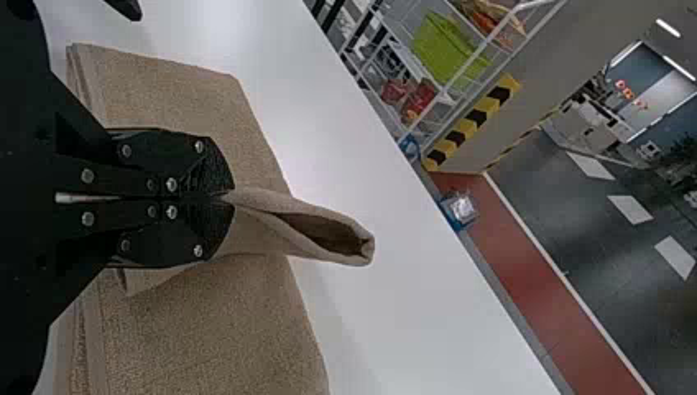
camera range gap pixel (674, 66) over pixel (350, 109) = 7.6 m
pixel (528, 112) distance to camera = 2.5 m
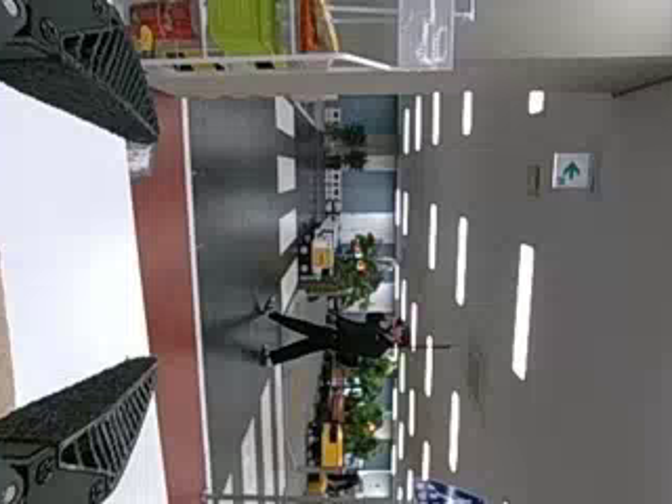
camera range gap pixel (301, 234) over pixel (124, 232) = 9.0 m
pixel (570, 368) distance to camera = 3.4 m
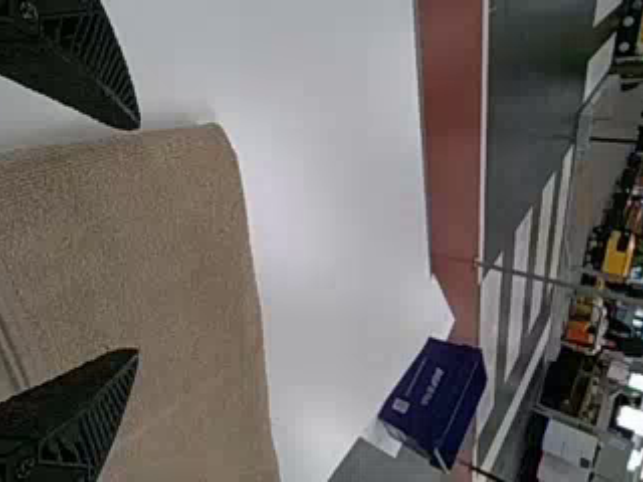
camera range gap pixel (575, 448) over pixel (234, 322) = 7.0 m
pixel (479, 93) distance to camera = 3.0 m
